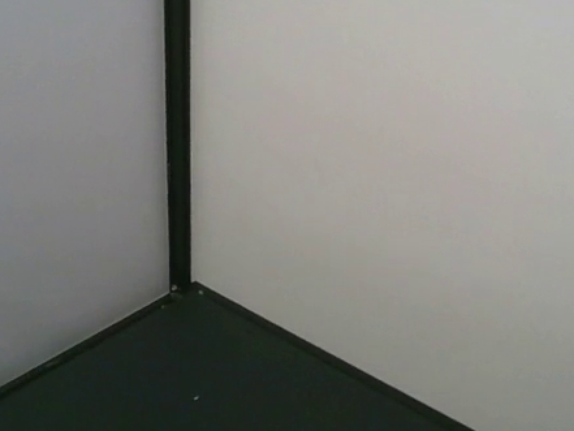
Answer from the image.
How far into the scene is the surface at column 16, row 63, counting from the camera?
69.9 cm

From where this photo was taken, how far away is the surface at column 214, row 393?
78.6 cm

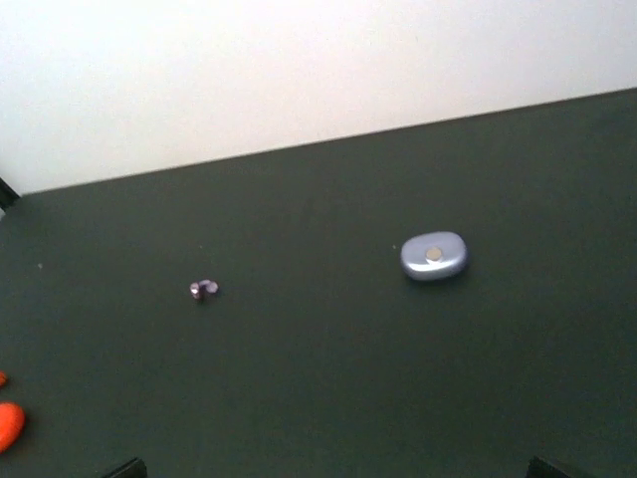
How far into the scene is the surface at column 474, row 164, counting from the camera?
51.7 cm

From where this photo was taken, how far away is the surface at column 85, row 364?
46.8 cm

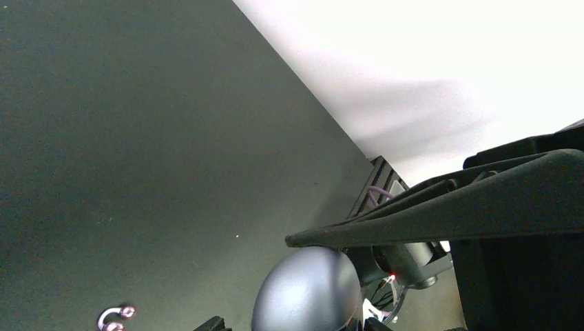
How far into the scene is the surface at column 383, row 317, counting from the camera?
46.9 cm

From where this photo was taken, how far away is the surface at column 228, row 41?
56.2 cm

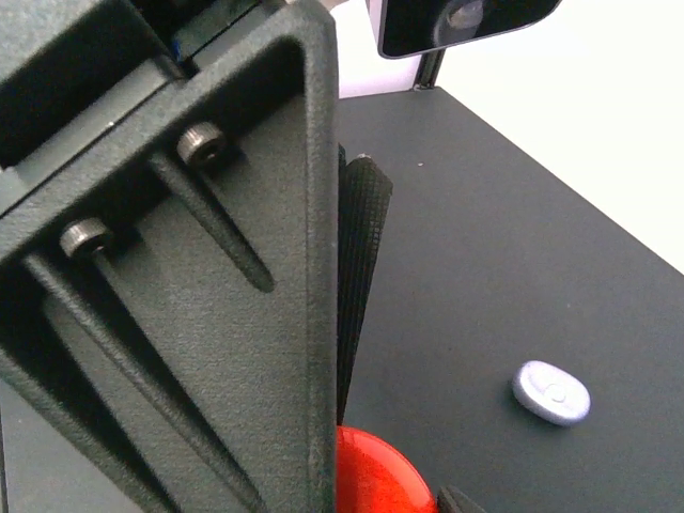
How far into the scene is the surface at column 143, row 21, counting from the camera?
6.2 cm

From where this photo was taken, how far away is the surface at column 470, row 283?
50.5 cm

